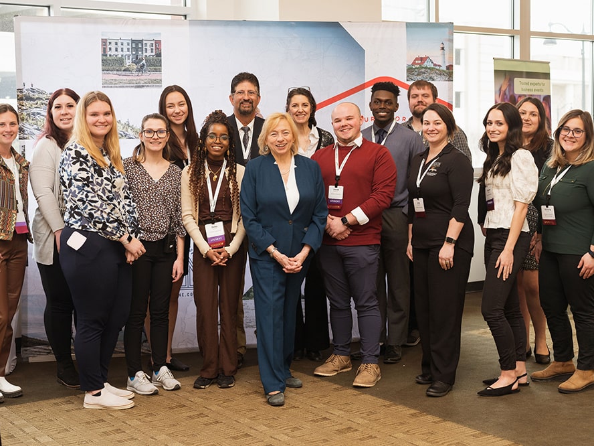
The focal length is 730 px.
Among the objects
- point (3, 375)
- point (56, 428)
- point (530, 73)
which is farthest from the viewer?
point (530, 73)

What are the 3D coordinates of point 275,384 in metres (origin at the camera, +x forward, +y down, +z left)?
(3.97, 0.88, 0.11)

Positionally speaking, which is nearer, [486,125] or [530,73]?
[486,125]

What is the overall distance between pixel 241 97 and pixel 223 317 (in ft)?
4.90

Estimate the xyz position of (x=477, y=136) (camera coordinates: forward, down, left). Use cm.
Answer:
(791, -93, -194)

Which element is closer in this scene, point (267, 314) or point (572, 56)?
point (267, 314)

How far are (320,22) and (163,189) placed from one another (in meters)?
1.87

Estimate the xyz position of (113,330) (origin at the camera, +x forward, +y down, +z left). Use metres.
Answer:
(3.89, 0.57, 0.98)

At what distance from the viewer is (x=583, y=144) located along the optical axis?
401 cm

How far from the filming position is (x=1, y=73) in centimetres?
608

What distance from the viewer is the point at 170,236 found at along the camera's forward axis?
13.5 ft

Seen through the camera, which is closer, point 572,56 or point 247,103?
point 247,103

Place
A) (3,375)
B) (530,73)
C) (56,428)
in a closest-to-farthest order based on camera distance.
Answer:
1. (56,428)
2. (3,375)
3. (530,73)

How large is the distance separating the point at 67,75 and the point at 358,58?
2006 mm

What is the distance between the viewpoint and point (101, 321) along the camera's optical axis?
12.4 feet

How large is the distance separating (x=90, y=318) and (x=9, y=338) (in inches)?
30.5

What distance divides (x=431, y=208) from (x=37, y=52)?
2746 millimetres

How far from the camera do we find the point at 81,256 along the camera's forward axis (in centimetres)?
361

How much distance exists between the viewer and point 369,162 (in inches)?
168

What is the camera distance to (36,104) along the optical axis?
15.6ft

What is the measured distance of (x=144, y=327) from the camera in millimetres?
4938

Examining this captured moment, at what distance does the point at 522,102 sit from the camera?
16.1ft

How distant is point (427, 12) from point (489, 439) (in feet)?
18.1
